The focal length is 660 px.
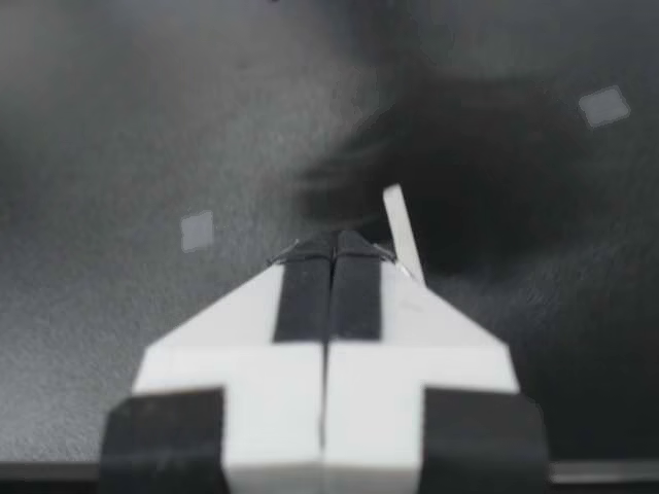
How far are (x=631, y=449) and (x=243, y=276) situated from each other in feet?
0.62

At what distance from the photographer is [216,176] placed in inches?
14.77

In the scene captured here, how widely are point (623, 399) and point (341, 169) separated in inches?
6.97

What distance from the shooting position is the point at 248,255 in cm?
34.0

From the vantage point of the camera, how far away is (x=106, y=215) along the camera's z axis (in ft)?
1.27

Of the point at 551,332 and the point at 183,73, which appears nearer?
the point at 551,332

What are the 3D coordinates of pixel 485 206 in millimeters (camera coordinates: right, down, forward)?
(75, -24, 311)

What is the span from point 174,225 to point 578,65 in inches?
9.07

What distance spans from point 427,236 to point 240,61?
19.0cm

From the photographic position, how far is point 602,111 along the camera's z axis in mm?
317

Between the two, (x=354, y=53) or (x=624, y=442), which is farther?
(x=354, y=53)

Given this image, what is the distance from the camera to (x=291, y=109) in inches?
15.12

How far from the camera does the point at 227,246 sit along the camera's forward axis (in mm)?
347

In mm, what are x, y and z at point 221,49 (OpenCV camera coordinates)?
(-69, -137, 433)

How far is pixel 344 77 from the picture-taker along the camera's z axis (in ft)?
1.26

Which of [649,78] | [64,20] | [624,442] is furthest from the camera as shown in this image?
[64,20]

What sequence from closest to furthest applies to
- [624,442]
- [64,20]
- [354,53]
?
[624,442] < [354,53] < [64,20]

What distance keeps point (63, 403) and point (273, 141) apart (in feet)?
0.59

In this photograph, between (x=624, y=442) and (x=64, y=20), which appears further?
(x=64, y=20)

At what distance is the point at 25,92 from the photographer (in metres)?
0.47

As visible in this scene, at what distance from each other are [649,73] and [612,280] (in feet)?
0.38

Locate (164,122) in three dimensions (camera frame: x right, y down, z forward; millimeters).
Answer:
(-102, -84, 412)

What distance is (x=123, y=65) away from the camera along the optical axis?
1.496 ft
